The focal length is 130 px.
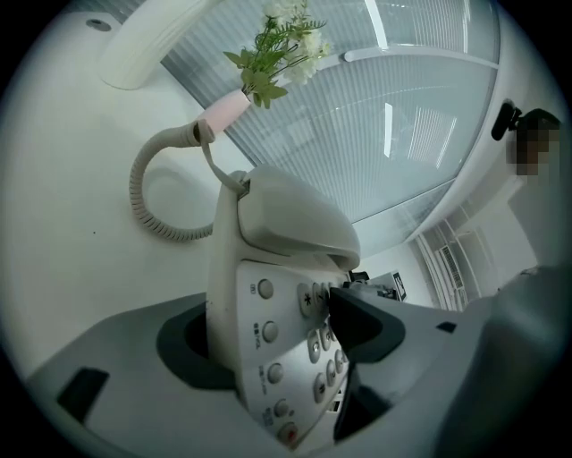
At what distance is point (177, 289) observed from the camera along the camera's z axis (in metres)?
0.114

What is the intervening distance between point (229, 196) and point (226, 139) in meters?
0.367

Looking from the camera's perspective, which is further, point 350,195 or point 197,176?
point 350,195

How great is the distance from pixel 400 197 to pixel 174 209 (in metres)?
1.290

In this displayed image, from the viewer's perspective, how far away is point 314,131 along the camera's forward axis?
0.412 meters

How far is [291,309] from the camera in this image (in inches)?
2.59

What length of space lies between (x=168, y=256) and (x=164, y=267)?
0.043 ft

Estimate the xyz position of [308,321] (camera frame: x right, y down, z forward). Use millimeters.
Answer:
(17, 72, 91)

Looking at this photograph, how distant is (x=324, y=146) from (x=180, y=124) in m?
0.471

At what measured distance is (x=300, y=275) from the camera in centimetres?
7.9

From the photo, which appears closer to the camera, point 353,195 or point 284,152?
point 284,152

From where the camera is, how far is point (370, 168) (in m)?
0.596

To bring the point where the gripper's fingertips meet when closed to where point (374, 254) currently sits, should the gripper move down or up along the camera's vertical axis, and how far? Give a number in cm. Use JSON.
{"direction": "down", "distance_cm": 53.3}

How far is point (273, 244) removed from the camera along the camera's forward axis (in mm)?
58

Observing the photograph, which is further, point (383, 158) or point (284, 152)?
point (383, 158)

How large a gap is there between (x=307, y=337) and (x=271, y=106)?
1.642 ft

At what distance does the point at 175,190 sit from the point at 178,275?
113mm

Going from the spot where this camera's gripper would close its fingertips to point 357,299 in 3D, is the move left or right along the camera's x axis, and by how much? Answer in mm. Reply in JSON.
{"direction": "right", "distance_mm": 30}

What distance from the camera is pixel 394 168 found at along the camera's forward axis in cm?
60.9

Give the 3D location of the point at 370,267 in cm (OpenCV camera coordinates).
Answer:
(177.7, 85.4, 253.4)

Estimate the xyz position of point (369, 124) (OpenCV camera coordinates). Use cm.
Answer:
(32.1, -39.9, 39.8)

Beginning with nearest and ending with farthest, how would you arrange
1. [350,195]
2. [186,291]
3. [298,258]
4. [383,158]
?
[298,258] → [186,291] → [383,158] → [350,195]

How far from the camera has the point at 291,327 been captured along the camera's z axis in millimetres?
62

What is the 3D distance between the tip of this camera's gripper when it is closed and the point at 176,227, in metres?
0.156

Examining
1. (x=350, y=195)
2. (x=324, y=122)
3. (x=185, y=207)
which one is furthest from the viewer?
(x=350, y=195)

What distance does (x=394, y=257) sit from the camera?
99.87 inches

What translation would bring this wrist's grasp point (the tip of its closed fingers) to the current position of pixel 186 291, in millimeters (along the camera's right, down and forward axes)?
(-120, 18, 12)
